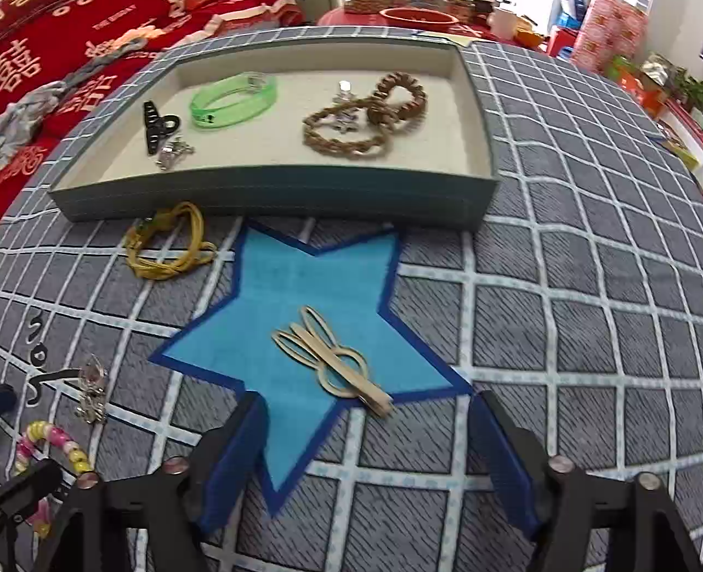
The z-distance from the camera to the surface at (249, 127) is 22.0 centimetres.
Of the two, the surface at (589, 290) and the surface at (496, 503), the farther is the surface at (589, 290).
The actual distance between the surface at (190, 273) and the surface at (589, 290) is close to 20.2 centimetres.
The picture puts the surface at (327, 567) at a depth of 8.6 centimetres.
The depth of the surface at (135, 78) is 36.7 centimetres.
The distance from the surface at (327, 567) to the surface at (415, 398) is 7.2 centimetres.
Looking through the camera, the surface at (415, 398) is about 12.0 centimetres away.
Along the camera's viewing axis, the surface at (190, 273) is 15.6 centimetres out.
